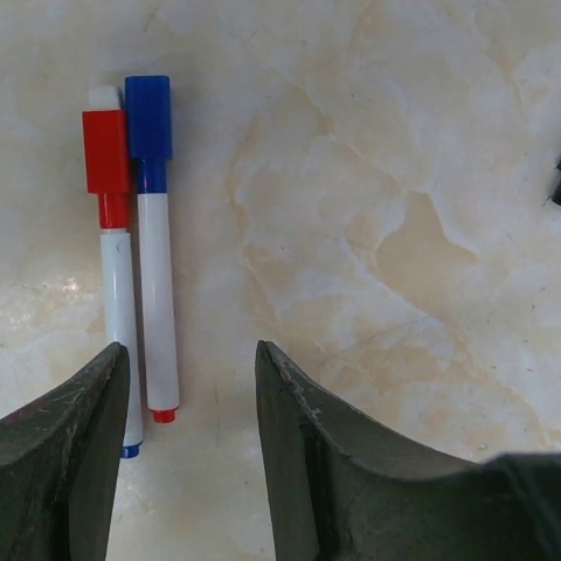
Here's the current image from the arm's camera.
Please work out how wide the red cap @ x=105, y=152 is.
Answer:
12 millimeters
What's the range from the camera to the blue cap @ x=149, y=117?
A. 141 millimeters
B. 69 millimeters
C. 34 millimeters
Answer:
A.
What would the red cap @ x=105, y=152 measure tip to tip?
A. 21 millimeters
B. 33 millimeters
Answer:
B.
